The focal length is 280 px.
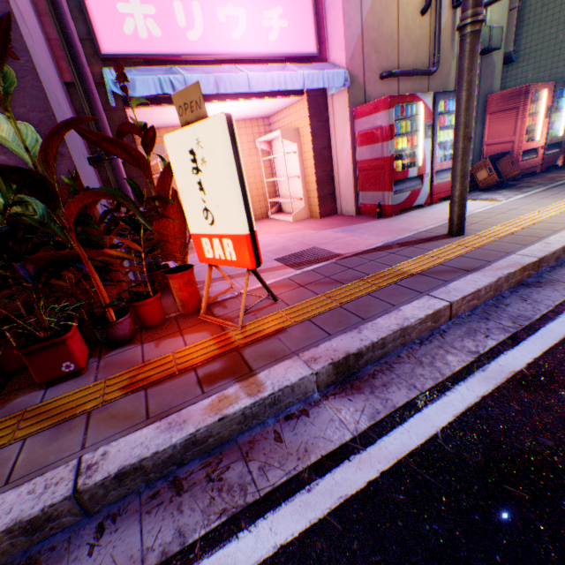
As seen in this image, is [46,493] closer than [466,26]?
Yes

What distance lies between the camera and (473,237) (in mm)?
3756

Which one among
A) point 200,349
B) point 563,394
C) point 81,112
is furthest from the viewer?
point 81,112

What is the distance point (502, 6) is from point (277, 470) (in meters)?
10.5

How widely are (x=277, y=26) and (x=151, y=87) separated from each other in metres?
2.68

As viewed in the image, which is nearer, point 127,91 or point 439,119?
point 127,91

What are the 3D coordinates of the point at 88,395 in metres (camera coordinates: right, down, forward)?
(-1.38, 0.81, 2.01)

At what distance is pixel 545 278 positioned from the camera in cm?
288

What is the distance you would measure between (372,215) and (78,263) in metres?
5.43

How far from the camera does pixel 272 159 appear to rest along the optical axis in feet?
24.9

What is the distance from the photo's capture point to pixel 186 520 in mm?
1349

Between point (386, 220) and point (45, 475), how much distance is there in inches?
222

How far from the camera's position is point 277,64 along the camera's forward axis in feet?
16.8

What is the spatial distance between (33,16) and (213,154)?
3100 millimetres

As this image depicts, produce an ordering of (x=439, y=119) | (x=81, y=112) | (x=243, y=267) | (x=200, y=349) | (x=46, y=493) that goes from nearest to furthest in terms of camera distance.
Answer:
1. (x=46, y=493)
2. (x=200, y=349)
3. (x=243, y=267)
4. (x=81, y=112)
5. (x=439, y=119)

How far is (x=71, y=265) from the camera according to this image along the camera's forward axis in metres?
2.04

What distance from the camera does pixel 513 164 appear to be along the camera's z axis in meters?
6.77

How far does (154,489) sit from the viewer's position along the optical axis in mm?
1505

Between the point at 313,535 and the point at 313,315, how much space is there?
1.55m

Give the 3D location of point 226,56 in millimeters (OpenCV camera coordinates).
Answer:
(-940, -3783, 4738)

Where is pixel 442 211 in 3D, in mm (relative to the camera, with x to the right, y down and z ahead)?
(3075, -1364, 5422)

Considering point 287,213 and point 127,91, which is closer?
point 127,91

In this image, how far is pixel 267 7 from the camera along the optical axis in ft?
15.8
